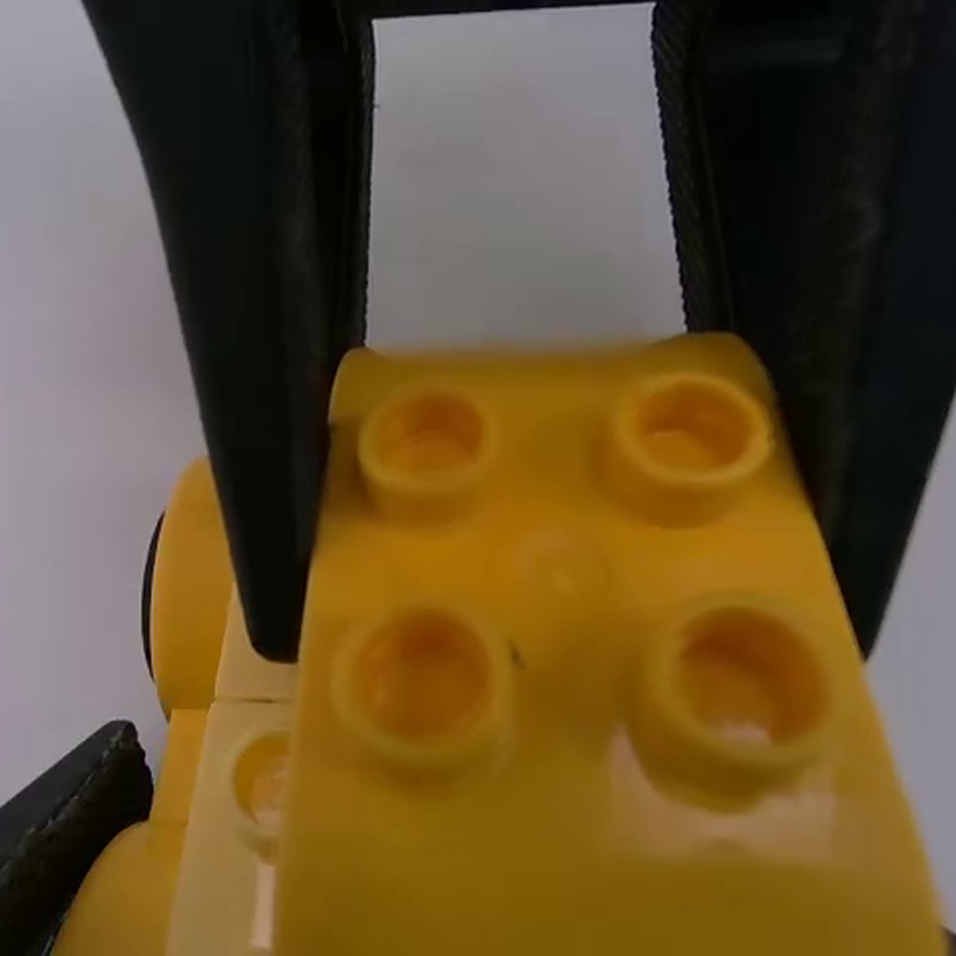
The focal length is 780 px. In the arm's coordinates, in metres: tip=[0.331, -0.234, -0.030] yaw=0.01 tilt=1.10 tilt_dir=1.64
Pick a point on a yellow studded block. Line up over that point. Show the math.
Yellow studded block: at (566, 578)
Going straight down, the gripper lands at: (377, 767)
Error right in the image: about 0.018 m
Error up in the image: about -0.002 m
Image right, in the arm's axes = (cos(yaw), sin(yaw)) = (cos(0.01), sin(0.01)) = (1.000, 0.010)
Image up, in the arm's axes = (-sin(yaw), cos(yaw)) = (-0.010, 1.000)
Move = error right * image right + error up * image up = 0.018 * (1.000, 0.010) + (-0.002) * (-0.010, 1.000) = (0.018, -0.002) m
New position = tip + move = (0.331, -0.234) + (0.018, -0.002) = (0.349, -0.236) m
Length of the move = sqrt(0.018^2 + (-0.002)^2) = 0.018 m
Lined up to begin with (within 0.02 m)? 0.018 < 0.02, so yes
